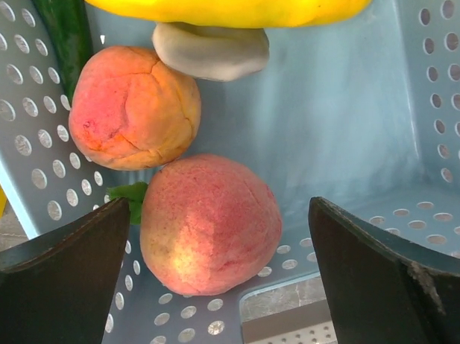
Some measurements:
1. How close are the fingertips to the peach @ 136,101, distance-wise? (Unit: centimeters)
5.7
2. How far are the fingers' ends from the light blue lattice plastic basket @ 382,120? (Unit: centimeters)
12.2
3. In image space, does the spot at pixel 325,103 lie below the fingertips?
no
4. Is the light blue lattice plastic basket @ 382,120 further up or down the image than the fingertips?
up
